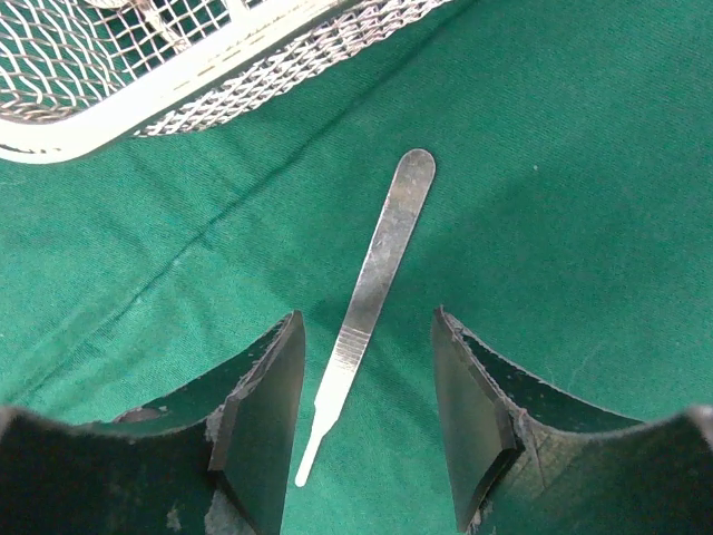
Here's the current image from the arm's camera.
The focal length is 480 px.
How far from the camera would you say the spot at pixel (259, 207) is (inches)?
around 6.0 inches
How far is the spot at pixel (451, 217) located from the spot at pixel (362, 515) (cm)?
around 11.4 centimeters
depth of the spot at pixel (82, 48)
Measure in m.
around 0.129 meters
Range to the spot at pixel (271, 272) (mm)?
around 158 millimeters
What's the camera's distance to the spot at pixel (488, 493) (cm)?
around 7.4 centimeters
